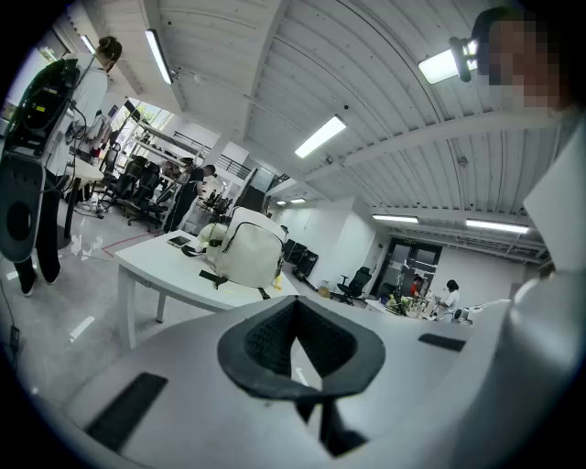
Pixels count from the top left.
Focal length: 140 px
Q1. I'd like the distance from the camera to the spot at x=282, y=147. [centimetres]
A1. about 304cm

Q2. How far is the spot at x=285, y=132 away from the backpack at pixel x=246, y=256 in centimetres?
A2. about 286cm

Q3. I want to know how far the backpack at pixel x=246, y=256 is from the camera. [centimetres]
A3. about 56cm

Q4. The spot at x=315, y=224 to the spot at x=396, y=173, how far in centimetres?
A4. about 289cm

